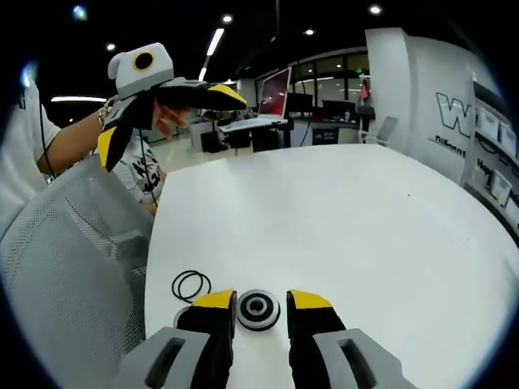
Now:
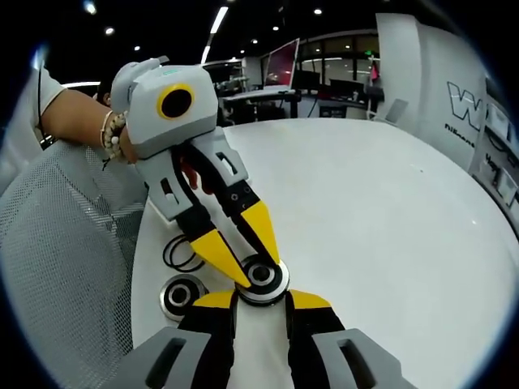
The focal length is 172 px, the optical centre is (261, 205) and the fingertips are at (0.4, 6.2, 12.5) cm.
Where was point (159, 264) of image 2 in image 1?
[169, 294]
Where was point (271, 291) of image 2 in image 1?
[266, 318]
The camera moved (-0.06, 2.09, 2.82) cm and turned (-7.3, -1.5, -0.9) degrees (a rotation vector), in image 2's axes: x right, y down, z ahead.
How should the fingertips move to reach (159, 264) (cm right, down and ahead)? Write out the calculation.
Match in image 1: (169, 294)
Lens distortion: too large to triangulate
Depth ≈ 14.8 cm
Right of the camera ≈ -10.6 cm
Down from the camera ≈ 6.1 cm
Offset = (right, down, depth) - fingertips = (-10.6, 6.1, 14.8) - (0.4, 6.2, 12.5) = (-11.0, -0.1, 2.3) cm
Would the fingertips close on that exact spot? no
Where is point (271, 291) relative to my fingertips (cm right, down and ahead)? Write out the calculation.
Match in image 1: (266, 318)
Lens distortion: too large to triangulate
Depth ≈ 11.1 cm
Right of the camera ≈ 0.7 cm
Down from the camera ≈ 6.1 cm
Offset = (right, down, depth) - fingertips = (0.7, 6.1, 11.1) - (0.4, 6.2, 12.5) = (0.3, -0.1, -1.4) cm
Would the fingertips close on that exact spot? yes
